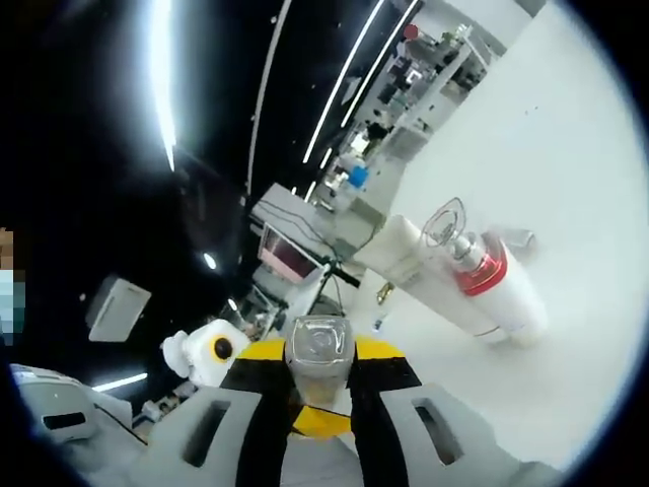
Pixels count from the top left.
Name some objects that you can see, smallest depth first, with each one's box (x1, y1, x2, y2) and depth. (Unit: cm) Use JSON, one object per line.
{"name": "clear plastic cap", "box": [419, 198, 485, 271], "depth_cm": 10.9}
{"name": "white robot", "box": [161, 319, 250, 387], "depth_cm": 15.3}
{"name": "computer monitor", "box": [258, 223, 322, 284], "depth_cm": 80.9}

